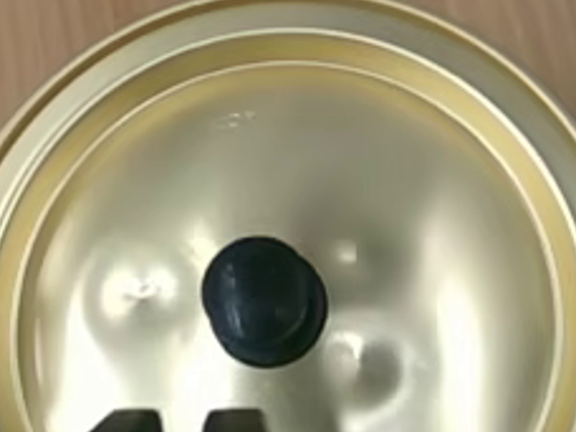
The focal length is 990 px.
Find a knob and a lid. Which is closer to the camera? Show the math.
Knob: at (264, 301), depth ≈ 21.1 cm
Lid: at (440, 258), depth ≈ 24.2 cm
Comparison: 21.1 < 24.2
Closer: knob
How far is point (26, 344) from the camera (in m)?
0.25
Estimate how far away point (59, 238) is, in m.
0.26
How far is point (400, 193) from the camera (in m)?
0.25
